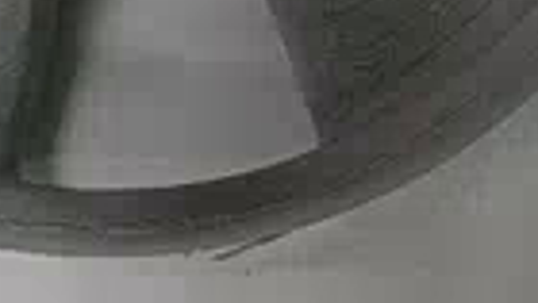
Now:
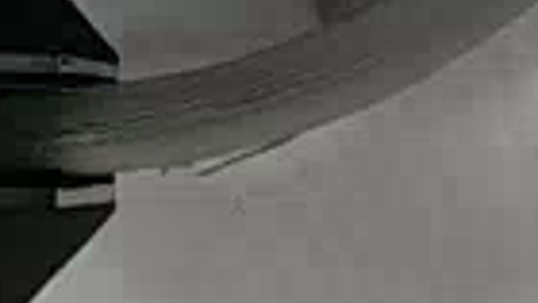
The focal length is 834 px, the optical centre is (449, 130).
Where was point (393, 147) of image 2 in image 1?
[375, 239]
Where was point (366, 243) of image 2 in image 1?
out of view
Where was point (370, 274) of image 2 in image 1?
out of view
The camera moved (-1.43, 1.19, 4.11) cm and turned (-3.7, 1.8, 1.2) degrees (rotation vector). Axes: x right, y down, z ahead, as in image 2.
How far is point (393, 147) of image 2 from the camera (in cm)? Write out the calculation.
Same point in image 1: (375, 239)
Lens distortion: small
Corrected for the turn = (375, 239) rotated by (3.7, -1.8, -1.2) degrees = (351, 187)
Shift in x = 351 - 393 = -42 px
Pixels from centre = 351 - 449 = -98 px
Depth = (focal length * move right - pixels from centre * move ahead) / shift = (834 * (-1.43) - (-98) * 4.11) / (-42) = (-1192.62 - (-402.78)) / (-42) = -789.84 / (-42) = 18.8 cm
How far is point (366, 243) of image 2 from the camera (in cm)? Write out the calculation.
Same point in image 1: out of view, so can't triangulate
Depth ≈ 18.6 cm
